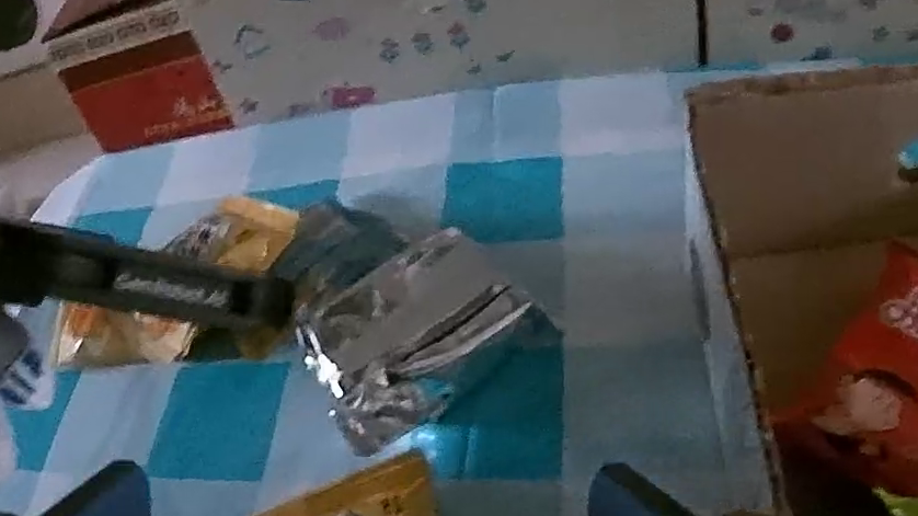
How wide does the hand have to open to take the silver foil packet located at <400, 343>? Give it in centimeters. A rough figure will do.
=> Looks like 8 centimetres.
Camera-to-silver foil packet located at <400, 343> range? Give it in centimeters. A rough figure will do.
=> 29 centimetres from the camera.
